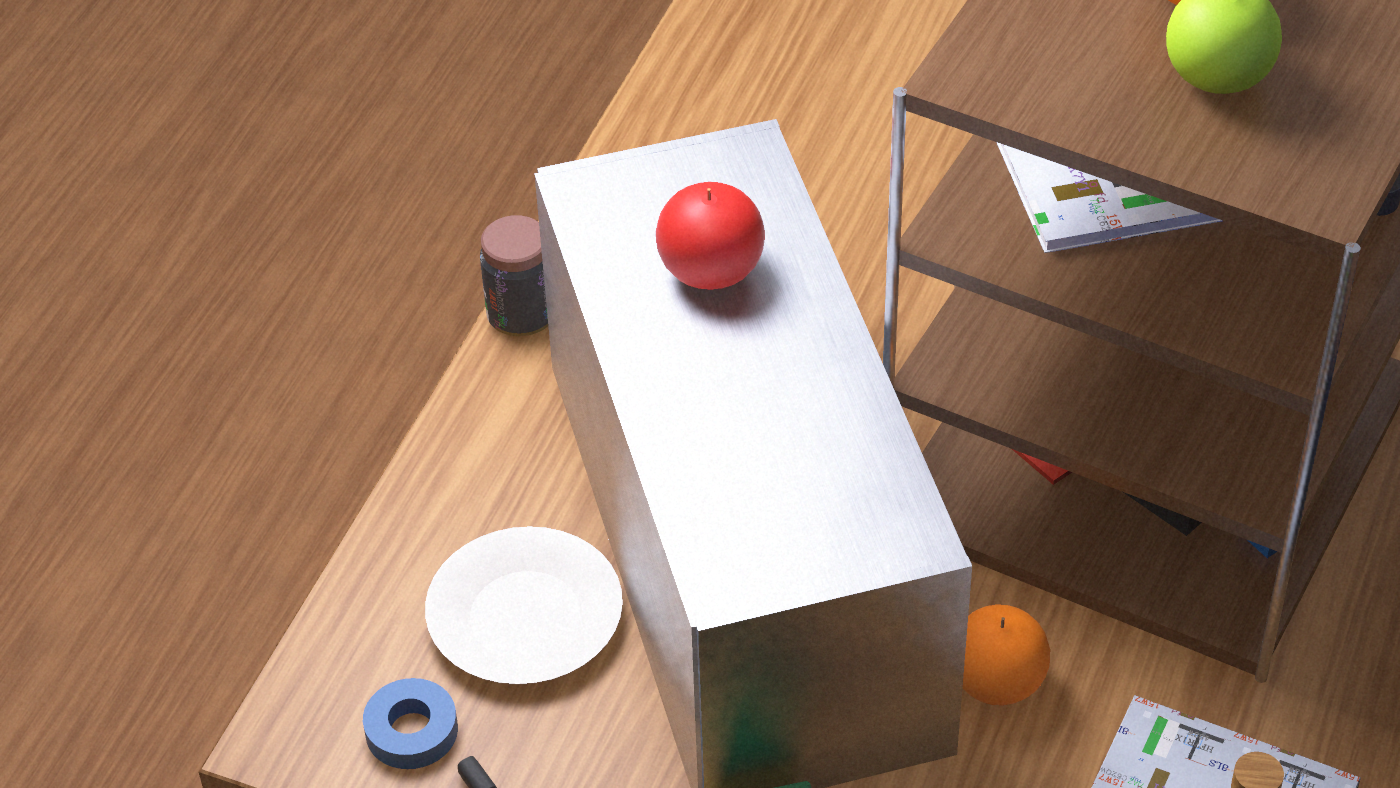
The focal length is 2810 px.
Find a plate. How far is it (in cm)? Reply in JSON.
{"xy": [523, 605], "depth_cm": 218.7}
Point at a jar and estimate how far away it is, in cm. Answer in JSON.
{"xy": [514, 276], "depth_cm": 232.5}
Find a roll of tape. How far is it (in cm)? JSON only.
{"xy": [415, 743], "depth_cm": 208.4}
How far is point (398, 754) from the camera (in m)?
2.079
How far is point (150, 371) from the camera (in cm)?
319.5
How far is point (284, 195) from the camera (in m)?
3.382
